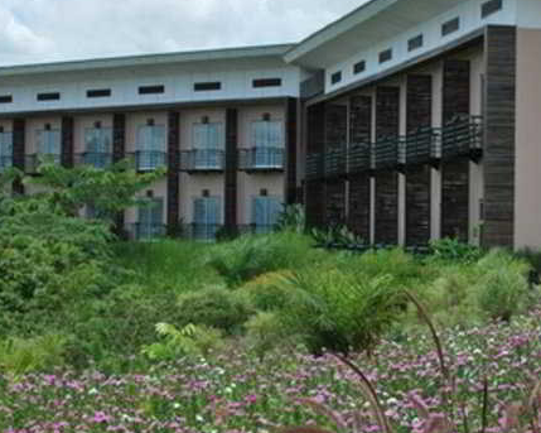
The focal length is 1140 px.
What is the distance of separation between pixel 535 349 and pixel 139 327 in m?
6.34

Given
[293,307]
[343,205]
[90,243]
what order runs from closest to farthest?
[293,307] → [90,243] → [343,205]

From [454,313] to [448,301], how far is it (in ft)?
5.56

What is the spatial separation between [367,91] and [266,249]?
41.4 feet

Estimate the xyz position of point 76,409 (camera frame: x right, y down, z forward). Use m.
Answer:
(-1.33, 1.32, 7.75)

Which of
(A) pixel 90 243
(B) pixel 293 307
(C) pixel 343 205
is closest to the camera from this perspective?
(B) pixel 293 307

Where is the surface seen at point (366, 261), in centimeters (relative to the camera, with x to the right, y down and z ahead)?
(174, 82, 2070)

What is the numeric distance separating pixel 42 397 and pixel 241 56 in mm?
32690

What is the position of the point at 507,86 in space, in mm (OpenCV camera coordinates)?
(5259, -2879, 25530)

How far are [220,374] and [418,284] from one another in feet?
31.9

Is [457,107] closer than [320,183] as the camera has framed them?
Yes

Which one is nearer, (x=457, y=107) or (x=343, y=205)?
(x=457, y=107)

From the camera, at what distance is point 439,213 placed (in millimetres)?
29354

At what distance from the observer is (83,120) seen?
148 ft

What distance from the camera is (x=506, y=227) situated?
25.3m

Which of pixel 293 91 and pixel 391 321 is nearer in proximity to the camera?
pixel 391 321

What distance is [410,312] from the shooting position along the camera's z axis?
14766 millimetres

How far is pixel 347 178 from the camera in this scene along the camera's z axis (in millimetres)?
36332

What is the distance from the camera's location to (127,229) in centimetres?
4358

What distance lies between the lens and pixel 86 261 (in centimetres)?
2267

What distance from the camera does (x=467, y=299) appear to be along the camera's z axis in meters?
16.1

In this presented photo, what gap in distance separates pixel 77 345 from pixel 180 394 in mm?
5550

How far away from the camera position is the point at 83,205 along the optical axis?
103 ft
